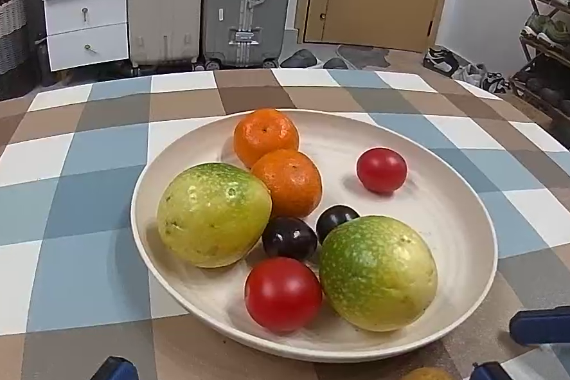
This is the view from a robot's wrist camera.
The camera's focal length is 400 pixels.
Edge to edge, how wide is the big green-yellow fruit at (214, 211) (m)? No need to be exact.

0.05 m.

Compute the norm of the vector from the big green-yellow fruit at (214, 211) to the plate at (436, 202). Answer in m. No need to be exact.

0.17 m.

Ranking the big green-yellow fruit at (214, 211) and the orange at (261, 132) by distance from the camera, which comes out farther?

The orange.

